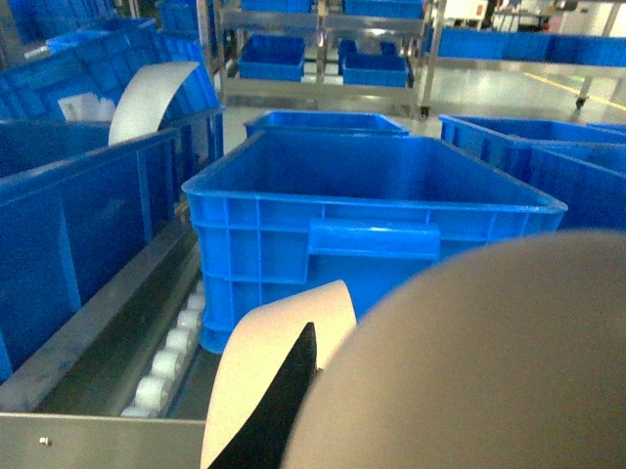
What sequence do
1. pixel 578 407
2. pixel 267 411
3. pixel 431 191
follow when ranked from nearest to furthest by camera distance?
pixel 578 407
pixel 267 411
pixel 431 191

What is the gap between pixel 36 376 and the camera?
0.317 meters

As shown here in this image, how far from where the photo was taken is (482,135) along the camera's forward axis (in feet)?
2.737

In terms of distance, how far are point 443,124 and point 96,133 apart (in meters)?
0.832

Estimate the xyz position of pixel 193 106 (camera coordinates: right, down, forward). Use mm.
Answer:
(-271, -287, 834)

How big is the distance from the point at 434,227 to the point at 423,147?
0.419 metres

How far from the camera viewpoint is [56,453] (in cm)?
29.1

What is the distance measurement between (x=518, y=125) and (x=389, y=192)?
550 mm

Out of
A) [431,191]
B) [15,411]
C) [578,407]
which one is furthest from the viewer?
[431,191]

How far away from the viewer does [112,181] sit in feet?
1.526

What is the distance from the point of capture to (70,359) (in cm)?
33.7

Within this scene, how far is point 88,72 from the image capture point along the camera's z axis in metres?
0.661

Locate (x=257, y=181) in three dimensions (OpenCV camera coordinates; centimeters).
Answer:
(-9.9, -9.6, 62.1)

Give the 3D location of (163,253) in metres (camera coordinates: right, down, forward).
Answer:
(-0.214, 0.016, 0.535)

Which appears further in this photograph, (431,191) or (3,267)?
(431,191)

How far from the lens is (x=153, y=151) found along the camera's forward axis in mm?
573

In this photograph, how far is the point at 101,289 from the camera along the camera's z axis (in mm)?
437

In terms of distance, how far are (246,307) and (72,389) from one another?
0.526ft

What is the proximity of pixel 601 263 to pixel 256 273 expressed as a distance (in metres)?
0.291

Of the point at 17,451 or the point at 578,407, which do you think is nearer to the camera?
the point at 578,407

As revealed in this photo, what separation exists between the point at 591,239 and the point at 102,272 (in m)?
0.493

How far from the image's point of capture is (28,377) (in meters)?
0.315

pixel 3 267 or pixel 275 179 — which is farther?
pixel 275 179
